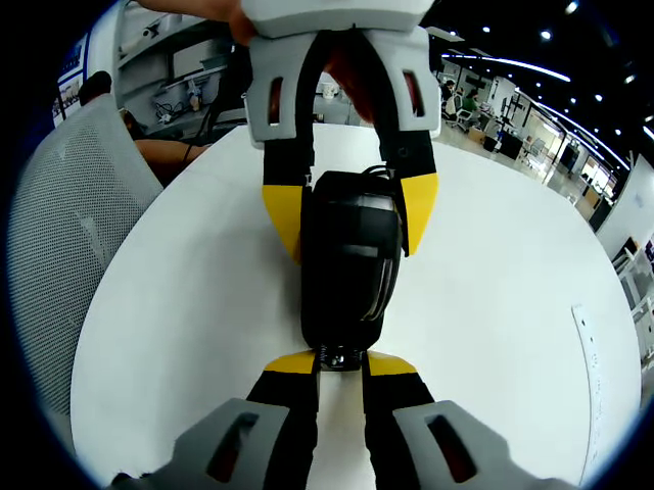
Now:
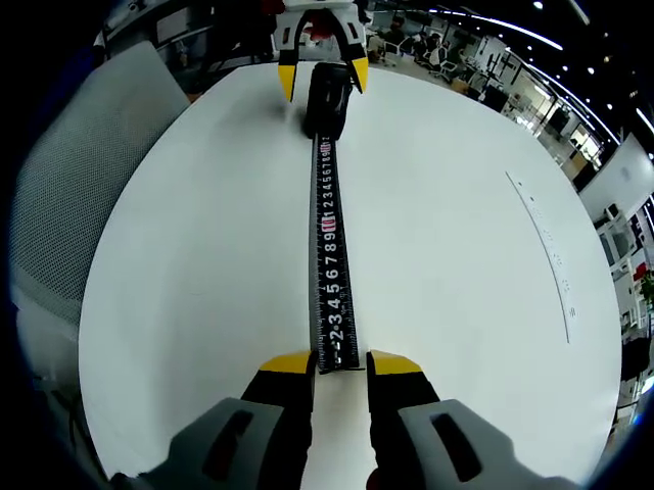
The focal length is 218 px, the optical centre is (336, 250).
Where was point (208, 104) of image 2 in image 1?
[176, 201]
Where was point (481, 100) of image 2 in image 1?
[498, 149]
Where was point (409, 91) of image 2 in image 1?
[456, 176]
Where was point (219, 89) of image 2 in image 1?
[199, 167]
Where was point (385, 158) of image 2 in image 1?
[439, 385]
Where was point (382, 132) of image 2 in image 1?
[438, 305]
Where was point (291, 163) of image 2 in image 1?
hidden
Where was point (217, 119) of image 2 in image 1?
[173, 248]
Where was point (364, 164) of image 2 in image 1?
hidden
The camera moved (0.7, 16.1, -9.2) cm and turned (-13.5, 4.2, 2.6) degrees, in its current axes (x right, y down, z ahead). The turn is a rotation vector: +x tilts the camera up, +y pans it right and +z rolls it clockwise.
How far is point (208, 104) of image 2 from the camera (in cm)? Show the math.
Match in image 1: (176, 201)
Lens distortion: too large to triangulate
Depth by eye ≈ 27.3 cm
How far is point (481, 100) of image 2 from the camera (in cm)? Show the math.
Match in image 1: (498, 149)
Lens distortion: too large to triangulate
Depth by eye ≈ 294.8 cm
